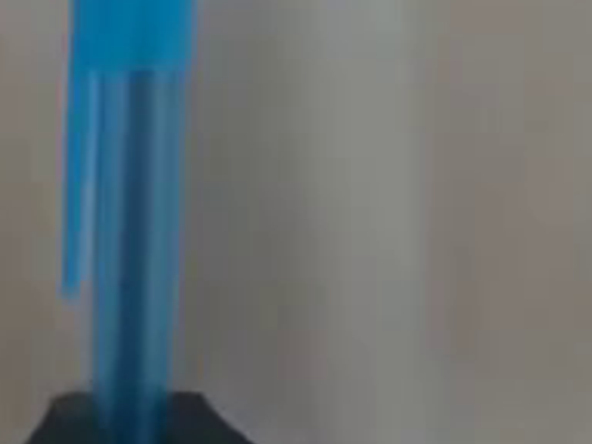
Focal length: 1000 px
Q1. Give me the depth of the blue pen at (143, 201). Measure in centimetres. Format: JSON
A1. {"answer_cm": 11.6}

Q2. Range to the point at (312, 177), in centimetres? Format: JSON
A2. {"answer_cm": 12.0}

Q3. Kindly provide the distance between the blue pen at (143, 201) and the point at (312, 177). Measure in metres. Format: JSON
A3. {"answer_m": 0.020}

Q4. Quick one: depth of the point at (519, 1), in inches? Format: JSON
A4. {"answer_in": 4.9}

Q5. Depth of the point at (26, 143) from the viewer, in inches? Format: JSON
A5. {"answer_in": 4.5}

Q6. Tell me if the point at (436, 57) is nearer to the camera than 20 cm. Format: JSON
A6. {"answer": true}

